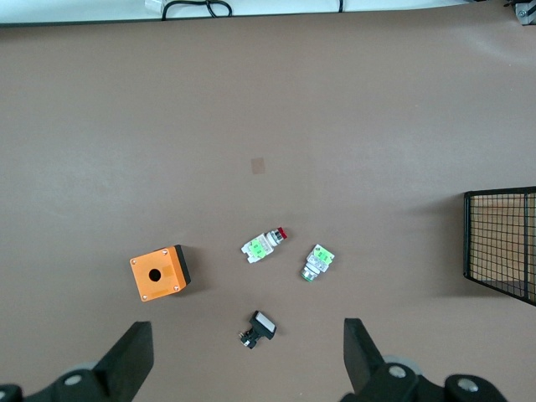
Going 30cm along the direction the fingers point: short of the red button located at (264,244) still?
Yes.

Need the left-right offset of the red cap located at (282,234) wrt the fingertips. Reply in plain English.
Seen from the wrist camera, the red cap located at (282,234) is offset from the fingertips by 3.1cm right.

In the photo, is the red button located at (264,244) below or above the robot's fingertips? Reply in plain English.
In the photo, the red button located at (264,244) is above the robot's fingertips.

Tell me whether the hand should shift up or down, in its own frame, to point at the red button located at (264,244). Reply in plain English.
In the gripper frame, pointing straight at the red button located at (264,244) requires the gripper to move down.

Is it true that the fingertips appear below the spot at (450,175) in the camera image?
Yes.

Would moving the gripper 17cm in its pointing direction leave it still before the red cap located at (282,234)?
Yes.

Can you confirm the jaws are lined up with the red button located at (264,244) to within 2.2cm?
No.

